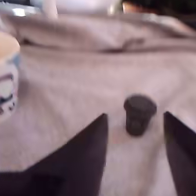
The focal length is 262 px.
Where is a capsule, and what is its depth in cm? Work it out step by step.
Pixel: (139, 113)
Edges: (140, 94), (140, 136)
Size in the image = 136 − 94 = 42 px
Actual size ≈ 4.5 cm
Distance from the camera = focal length × actual size ÷ size in the image = 262 × 4.5 ÷ 42 = 28.1 cm
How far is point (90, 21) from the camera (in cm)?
45.0
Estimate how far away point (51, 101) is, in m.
0.312
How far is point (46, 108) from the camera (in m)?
0.300
